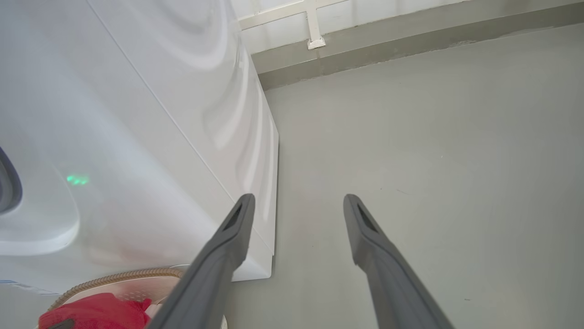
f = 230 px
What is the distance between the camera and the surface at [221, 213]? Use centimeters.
About 27.4 cm.

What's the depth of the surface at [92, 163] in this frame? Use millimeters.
About 177 mm.

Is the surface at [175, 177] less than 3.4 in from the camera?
No.

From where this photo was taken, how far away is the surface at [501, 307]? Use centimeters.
About 29.8 cm.

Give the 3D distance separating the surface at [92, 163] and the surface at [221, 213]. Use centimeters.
About 13.7 cm.

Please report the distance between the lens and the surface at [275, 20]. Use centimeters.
About 83.8 cm.

